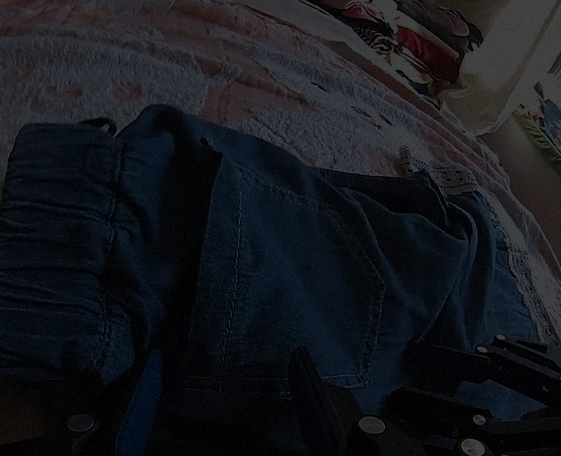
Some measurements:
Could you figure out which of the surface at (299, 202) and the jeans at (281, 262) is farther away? the surface at (299, 202)
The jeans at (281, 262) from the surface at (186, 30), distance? 39.1 cm
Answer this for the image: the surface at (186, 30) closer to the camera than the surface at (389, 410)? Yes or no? no
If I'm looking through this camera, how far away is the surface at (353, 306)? 17.3 cm
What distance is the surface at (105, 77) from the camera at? 23.5 cm
